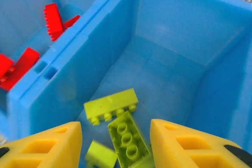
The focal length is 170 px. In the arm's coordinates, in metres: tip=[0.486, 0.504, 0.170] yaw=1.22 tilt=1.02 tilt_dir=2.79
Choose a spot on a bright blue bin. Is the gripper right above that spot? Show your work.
Bright blue bin: pixel (61, 85)
Going straight down, the gripper lands at: (115, 149)
Offset right in the image ≈ -0.048 m
Offset up in the image ≈ 0.045 m
Image right, in the arm's axes = (cos(yaw), sin(yaw)) = (cos(1.22), sin(1.22)) = (0.344, 0.939)
Image up, in the arm's axes = (-sin(yaw), cos(yaw)) = (-0.939, 0.344)
Move = offset right × image right + offset up × image up = -0.048 × (0.344, 0.939) + 0.045 × (-0.939, 0.344) = (-0.059, -0.030) m
Goal = tip + move = (0.486, 0.504) + (-0.059, -0.030) = (0.427, 0.474) m
Length of the move = √((-0.059)² + (-0.030)²) = 0.066 m
Lined up (within 0.02 m)? 0.066 ≥ 0.02, so no
